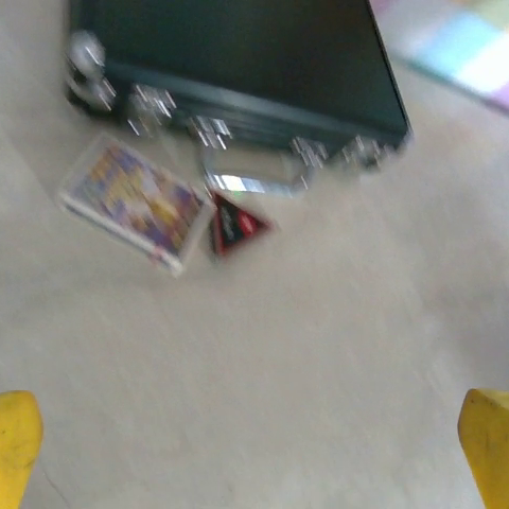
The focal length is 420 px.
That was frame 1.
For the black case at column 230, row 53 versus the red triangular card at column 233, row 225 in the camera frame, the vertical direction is up.
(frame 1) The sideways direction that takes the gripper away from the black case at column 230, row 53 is right.
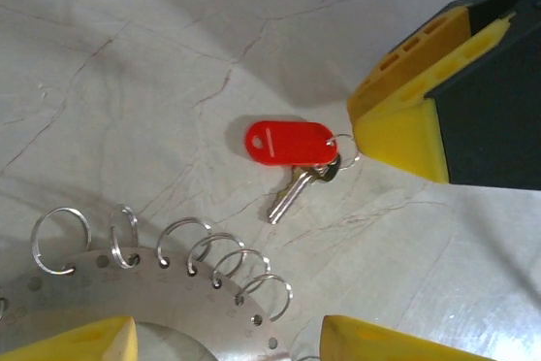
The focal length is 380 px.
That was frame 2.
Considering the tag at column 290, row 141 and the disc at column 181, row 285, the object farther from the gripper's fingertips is the tag.
